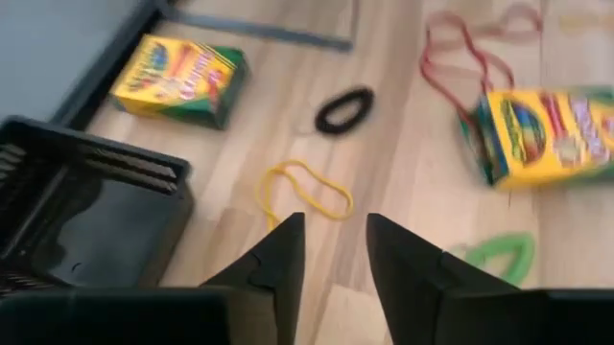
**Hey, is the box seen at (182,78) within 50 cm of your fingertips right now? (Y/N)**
Y

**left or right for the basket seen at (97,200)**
left

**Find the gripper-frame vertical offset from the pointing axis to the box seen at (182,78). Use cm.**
4.3 cm up

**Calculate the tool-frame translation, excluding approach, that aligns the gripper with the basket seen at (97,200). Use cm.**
18.6 cm left / 5.1 cm down

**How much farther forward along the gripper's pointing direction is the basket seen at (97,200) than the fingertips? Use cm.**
13.5 cm

